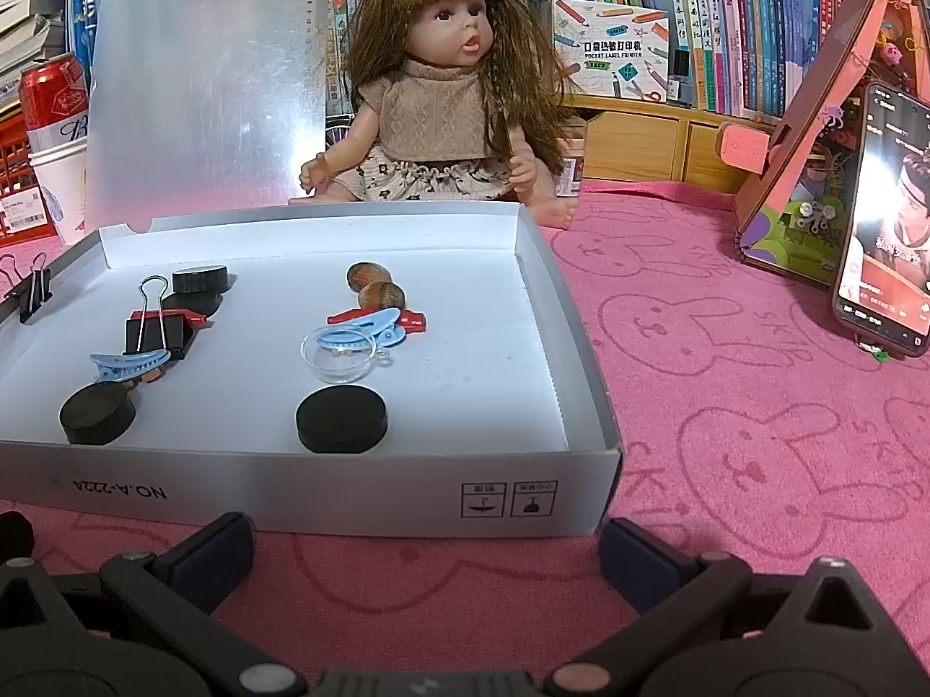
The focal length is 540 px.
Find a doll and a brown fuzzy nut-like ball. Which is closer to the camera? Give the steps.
Doll: pixel (454, 70), depth ≈ 35.2 cm
Brown fuzzy nut-like ball: pixel (379, 295), depth ≈ 25.2 cm
Compare the depths: 25.2 < 35.2
Closer to the camera: brown fuzzy nut-like ball
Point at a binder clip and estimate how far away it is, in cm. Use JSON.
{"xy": [29, 288], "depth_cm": 25.3}
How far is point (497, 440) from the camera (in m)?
0.191
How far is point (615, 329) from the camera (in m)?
0.259
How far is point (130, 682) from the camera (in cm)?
5.0
